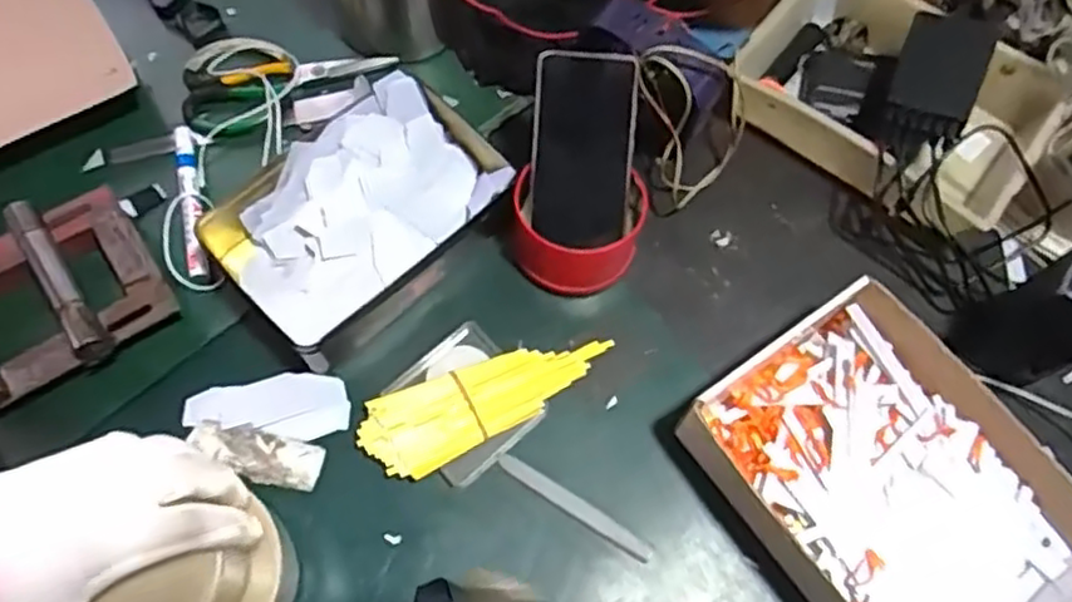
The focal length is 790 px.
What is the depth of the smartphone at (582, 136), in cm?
61.3
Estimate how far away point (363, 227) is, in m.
0.59
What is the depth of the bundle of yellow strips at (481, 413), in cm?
59.2
